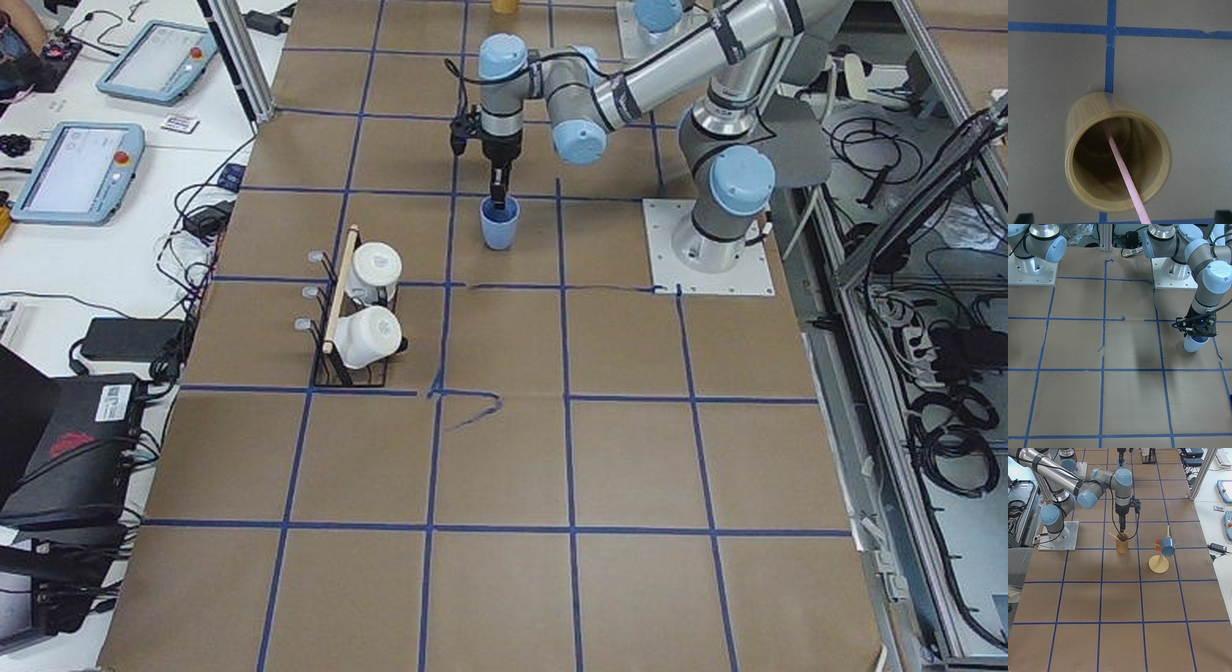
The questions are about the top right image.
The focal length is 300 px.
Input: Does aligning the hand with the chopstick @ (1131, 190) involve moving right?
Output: yes
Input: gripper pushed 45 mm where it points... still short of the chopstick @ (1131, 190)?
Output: yes
